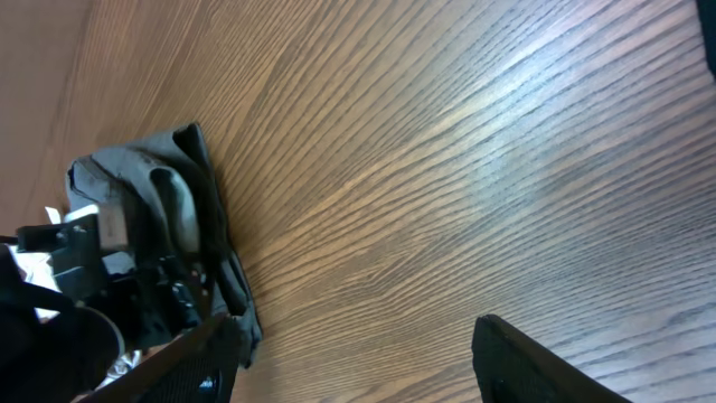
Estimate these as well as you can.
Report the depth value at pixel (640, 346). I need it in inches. 8.1
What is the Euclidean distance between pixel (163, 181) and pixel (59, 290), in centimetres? 12.5
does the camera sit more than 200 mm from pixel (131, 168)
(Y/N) Y.
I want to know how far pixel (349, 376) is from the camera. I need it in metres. 0.343
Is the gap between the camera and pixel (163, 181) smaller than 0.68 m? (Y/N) Y.
